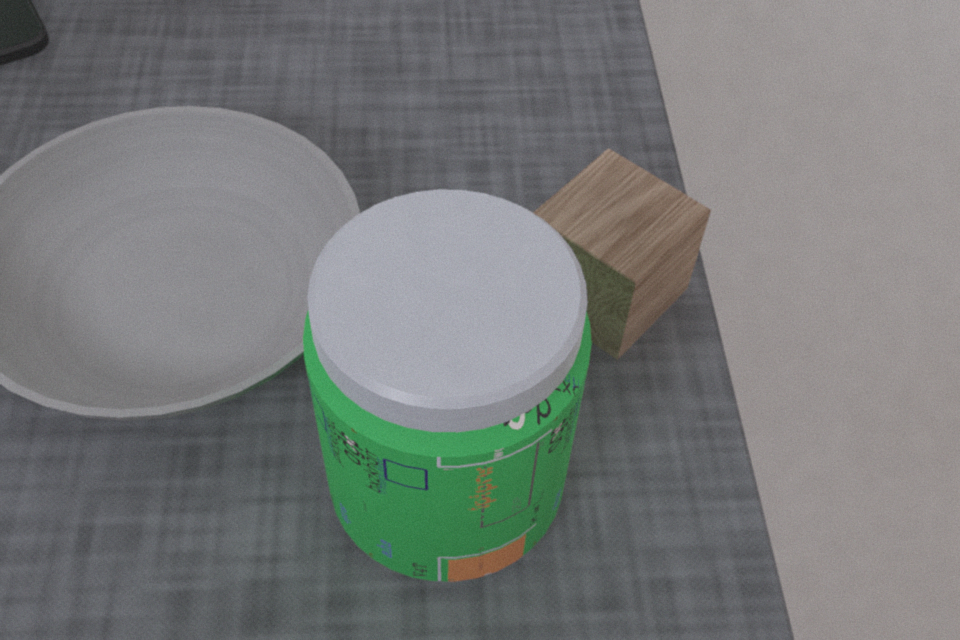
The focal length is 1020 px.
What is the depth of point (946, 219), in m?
1.303
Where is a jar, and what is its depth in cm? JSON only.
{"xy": [446, 379], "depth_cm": 25.0}
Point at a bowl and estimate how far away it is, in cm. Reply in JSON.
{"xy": [161, 260], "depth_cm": 40.2}
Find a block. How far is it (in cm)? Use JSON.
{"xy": [627, 245], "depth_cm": 35.7}
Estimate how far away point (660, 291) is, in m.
0.377
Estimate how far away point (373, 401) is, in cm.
25.4
